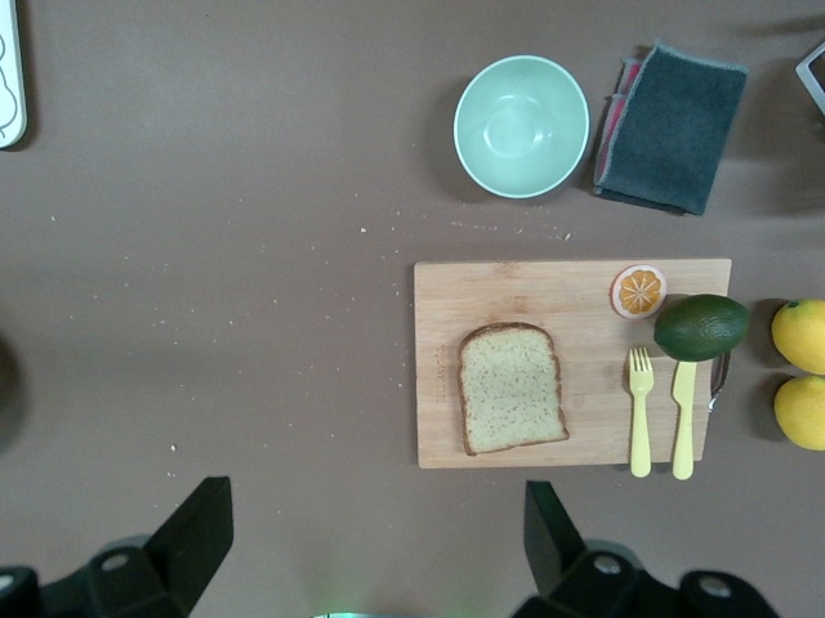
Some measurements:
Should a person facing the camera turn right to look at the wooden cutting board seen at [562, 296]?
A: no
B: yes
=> A
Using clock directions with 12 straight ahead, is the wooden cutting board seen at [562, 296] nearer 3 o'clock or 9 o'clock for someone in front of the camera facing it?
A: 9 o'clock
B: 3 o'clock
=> A
